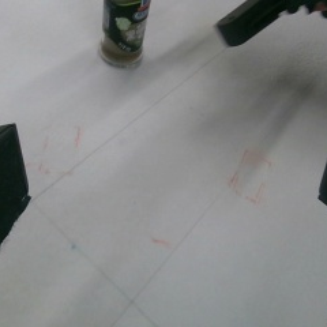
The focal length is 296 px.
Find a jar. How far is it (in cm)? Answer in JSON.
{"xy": [123, 31], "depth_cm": 24.3}
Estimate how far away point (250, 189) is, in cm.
23.3
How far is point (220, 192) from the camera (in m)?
0.227
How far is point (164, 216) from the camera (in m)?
0.208
